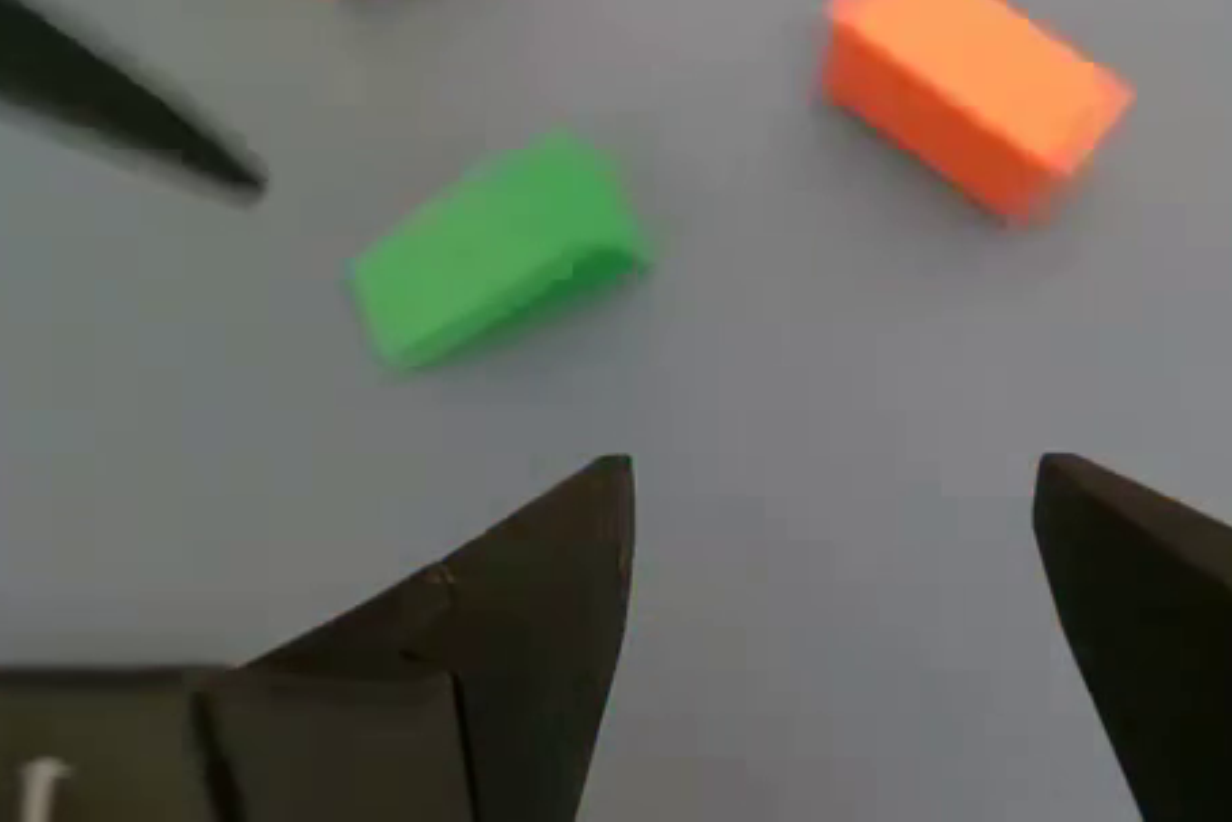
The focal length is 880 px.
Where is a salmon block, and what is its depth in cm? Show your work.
Pixel: (972, 74)
Edges: (911, 153), (1011, 7)
Size in pixels = sqrt((1011 - 911)^2 + (153 - 7)^2) = 177 px
Actual size: about 3.9 cm
Depth = focal length * actual size / size in pixels = 880 * 3.9 / 177 = 19.4 cm
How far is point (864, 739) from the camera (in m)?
0.18
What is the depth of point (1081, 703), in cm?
18.6
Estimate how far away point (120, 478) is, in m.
0.19
